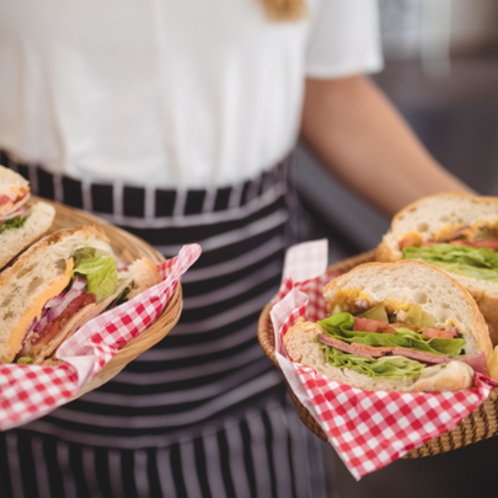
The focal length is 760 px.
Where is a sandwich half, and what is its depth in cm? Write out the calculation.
Position in the image: (395, 330)
Edges: (289, 330), (488, 335)
Apparent size = √((488 - 289)² + (335 - 330)²) = 199 px
Actual size ≈ 11.5 cm
Distance = focal length × actual size / apparent size = 760 × 11.5 / 199 = 43.9 cm
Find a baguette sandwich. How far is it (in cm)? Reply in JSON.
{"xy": [49, 296], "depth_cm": 44.1}
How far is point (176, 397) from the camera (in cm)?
61.9
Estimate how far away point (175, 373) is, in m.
0.618
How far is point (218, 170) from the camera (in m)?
0.589
